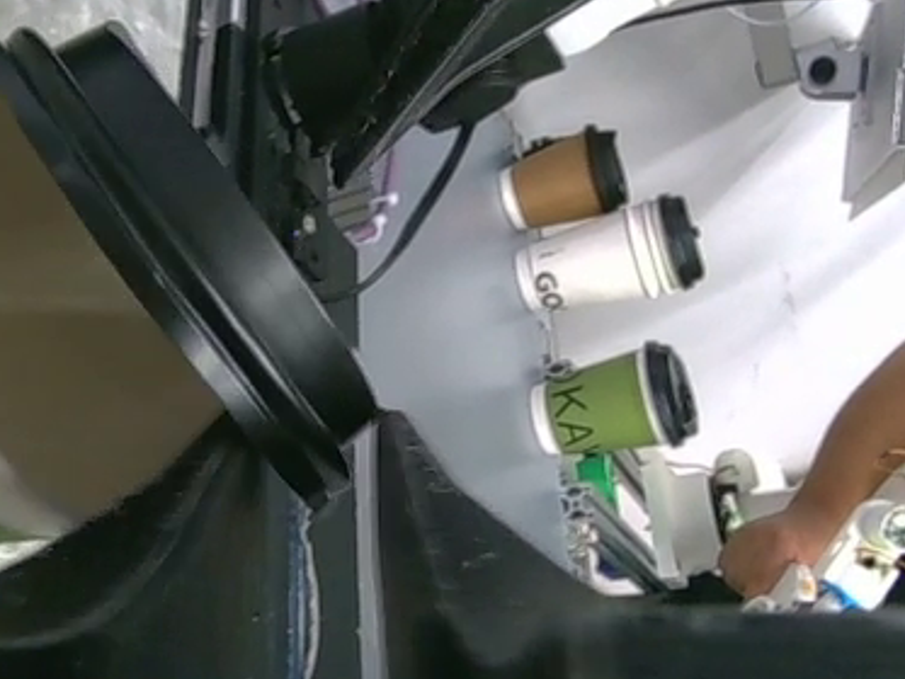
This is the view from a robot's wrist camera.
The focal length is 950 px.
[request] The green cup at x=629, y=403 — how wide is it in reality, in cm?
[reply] 7.0 cm
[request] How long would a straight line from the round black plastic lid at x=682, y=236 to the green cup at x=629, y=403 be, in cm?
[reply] 16.4 cm
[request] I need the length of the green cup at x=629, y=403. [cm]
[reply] 13.1 cm
